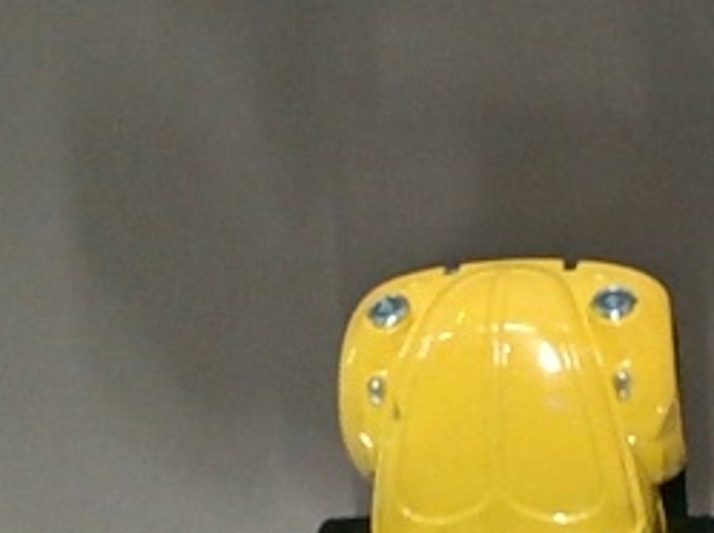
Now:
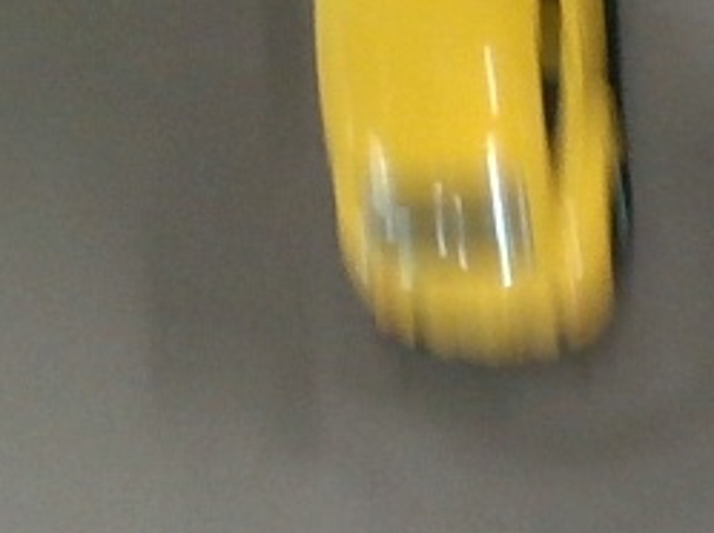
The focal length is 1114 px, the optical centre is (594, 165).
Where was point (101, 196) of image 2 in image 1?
out of view
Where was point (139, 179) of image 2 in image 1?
out of view
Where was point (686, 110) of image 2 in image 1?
out of view
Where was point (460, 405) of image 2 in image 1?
out of view
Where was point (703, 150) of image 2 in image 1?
out of view
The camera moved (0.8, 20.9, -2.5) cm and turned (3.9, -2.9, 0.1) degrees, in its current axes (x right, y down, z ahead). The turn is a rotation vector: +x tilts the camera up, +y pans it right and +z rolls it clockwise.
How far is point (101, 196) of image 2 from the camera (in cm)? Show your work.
In image 1: out of view, so can't triangulate
Estimated depth ~ 20.5 cm
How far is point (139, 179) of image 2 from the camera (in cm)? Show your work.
In image 1: out of view, so can't triangulate
Estimated depth ~ 20.4 cm
